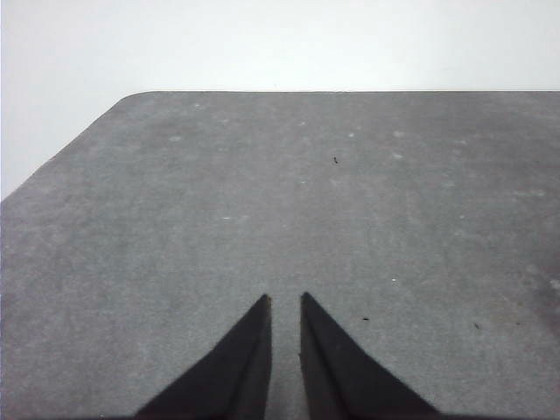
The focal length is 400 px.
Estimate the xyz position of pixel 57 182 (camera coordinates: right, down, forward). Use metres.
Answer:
(-0.248, -0.030, 0.432)

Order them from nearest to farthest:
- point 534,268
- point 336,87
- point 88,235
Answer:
point 534,268
point 88,235
point 336,87

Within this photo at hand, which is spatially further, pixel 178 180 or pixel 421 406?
pixel 178 180

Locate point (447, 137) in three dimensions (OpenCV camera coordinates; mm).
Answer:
(215, -97, 532)

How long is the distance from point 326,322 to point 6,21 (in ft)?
2.558

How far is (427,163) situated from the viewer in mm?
469

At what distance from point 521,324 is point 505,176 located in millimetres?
226

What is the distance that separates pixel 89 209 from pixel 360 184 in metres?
0.273

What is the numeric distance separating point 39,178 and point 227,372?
447mm

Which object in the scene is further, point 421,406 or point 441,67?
point 441,67

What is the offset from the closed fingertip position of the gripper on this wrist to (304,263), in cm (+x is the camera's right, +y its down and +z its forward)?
(1.3, 1.3, 19.4)

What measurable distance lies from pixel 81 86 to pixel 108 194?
1.275ft

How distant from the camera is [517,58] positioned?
26.57 inches

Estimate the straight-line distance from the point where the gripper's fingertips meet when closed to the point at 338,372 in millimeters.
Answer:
46

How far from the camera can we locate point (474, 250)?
331 mm

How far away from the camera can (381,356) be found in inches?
9.61

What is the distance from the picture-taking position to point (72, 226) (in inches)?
14.23

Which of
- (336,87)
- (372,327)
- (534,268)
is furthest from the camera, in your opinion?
(336,87)

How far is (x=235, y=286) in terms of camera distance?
0.969ft

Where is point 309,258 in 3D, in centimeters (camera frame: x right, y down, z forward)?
(1.8, 3.9, 32.2)

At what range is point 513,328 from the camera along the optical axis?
0.860ft

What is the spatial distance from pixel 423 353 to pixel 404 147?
31.6cm

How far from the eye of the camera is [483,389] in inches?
8.88

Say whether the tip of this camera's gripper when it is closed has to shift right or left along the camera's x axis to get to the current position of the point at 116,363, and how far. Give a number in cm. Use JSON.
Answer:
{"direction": "left", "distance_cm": 10.3}

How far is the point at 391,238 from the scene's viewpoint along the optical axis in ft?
1.133

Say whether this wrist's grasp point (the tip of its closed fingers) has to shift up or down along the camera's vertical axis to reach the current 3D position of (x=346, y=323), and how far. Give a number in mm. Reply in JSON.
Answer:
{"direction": "down", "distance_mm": 46}

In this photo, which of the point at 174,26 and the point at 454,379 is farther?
the point at 174,26
